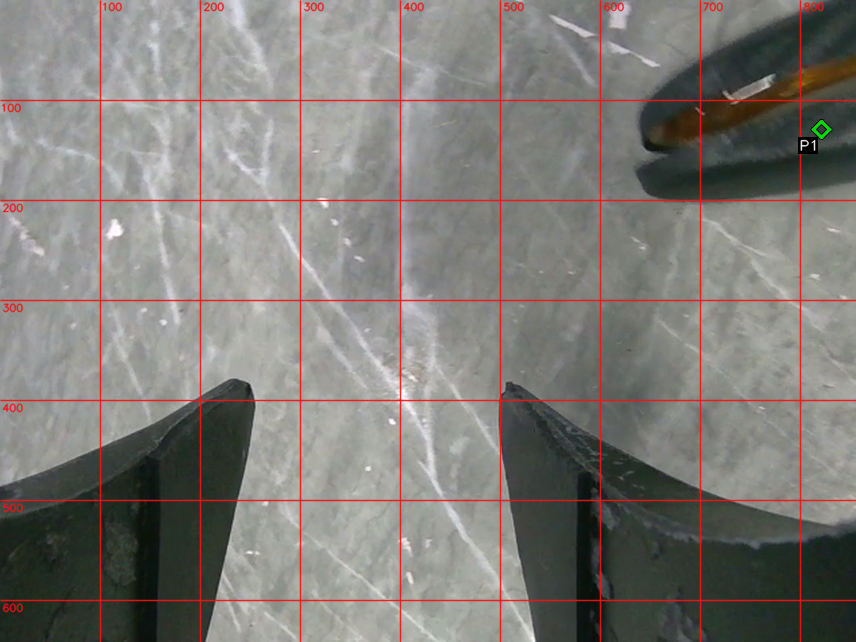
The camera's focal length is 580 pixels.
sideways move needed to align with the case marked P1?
right: 0.097 m
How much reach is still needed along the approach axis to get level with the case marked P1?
approx. 0.030 m
